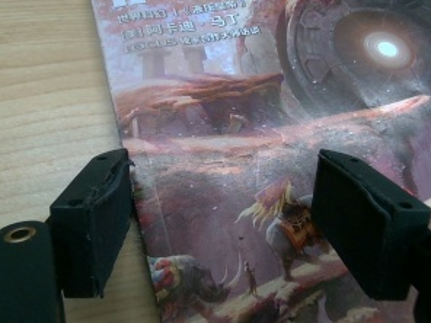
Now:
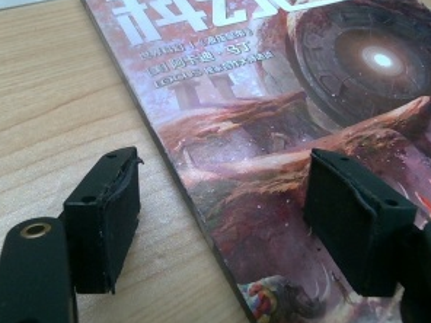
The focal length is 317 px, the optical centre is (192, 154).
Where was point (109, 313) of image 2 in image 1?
out of view
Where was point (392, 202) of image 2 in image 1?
on the gripper
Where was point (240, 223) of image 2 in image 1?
moved
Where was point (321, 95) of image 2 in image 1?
moved
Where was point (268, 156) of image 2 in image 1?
moved
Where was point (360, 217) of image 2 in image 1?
on the gripper
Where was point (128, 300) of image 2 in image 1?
out of view
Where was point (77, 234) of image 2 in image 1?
on the gripper
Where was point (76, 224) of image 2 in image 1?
on the gripper
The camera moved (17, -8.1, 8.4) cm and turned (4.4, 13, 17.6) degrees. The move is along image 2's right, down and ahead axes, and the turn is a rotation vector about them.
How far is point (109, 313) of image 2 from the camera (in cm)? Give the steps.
Match in image 1: out of view, so can't triangulate
Depth ~ 8.9 cm
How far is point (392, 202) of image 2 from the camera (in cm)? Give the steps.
Match in image 1: it moves with the camera, so can't triangulate
Depth ~ 6.9 cm
